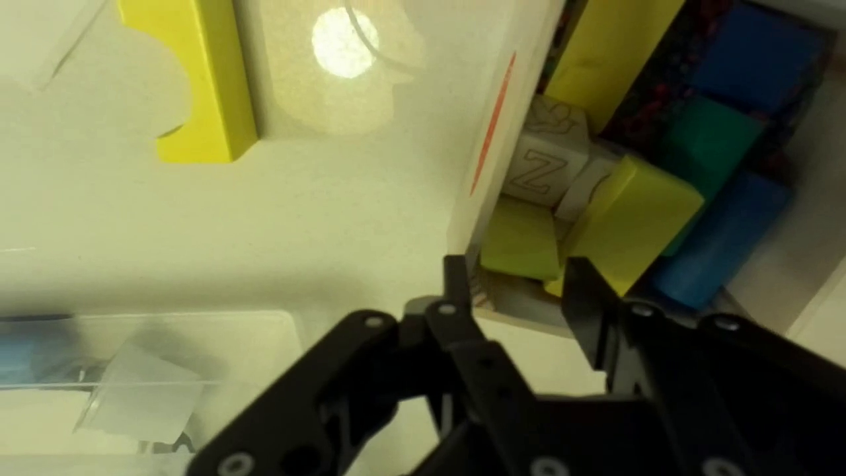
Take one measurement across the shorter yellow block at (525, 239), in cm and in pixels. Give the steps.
Real span ≈ 3.0 cm
Opposite edges: (517, 276), (533, 204)
Apparent span = √((533 − 517)² + (276 − 204)²) = 74 px
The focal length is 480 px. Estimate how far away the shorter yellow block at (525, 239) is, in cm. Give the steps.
Depth = focal length × real span ÷ apparent span = 480 × 3.0 ÷ 74 = 19.5 cm
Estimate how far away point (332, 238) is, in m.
0.241
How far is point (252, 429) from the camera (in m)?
0.085
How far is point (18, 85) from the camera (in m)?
0.211
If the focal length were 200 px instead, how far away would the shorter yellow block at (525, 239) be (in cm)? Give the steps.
Depth = focal length × real span ÷ apparent span = 200 × 3.0 ÷ 74 = 8.1 cm
